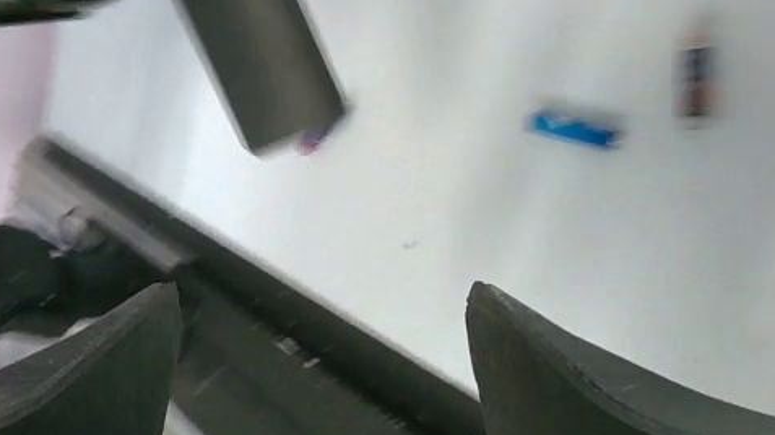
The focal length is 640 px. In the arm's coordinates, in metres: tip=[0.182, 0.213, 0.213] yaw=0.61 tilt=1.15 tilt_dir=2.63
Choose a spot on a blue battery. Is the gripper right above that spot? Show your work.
Blue battery: pixel (564, 124)
Going straight down, the gripper lands at: (628, 283)
Error right in the image ≈ -0.022 m
Error up in the image ≈ 0.077 m
Image right, in the arm's axes = (cos(yaw), sin(yaw)) = (cos(0.61), sin(0.61)) = (0.820, 0.573)
Image up, in the arm's axes = (-sin(yaw), cos(yaw)) = (-0.573, 0.820)
Move = error right * image right + error up * image up = -0.022 * (0.820, 0.573) + 0.077 * (-0.573, 0.820) = (-0.062, 0.051) m
Target = tip + move = (0.182, 0.213) + (-0.062, 0.051) = (0.120, 0.264) m
Length of the move = sqrt((-0.062)^2 + 0.051^2) = 0.080 m
Lined up (within 0.02 m)? 0.080 >= 0.02, so no
